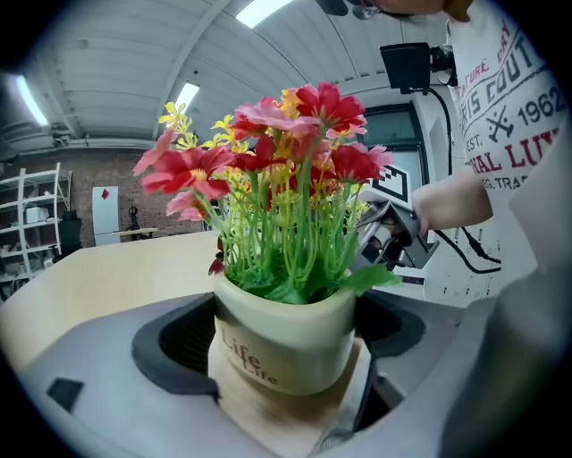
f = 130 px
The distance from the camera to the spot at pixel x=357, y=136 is 1.82 m.
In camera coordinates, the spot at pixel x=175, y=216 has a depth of 2.96 m.
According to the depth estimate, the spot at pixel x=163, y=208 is 2.69 m from the camera.
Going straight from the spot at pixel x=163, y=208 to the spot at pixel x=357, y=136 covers 4.46 m.
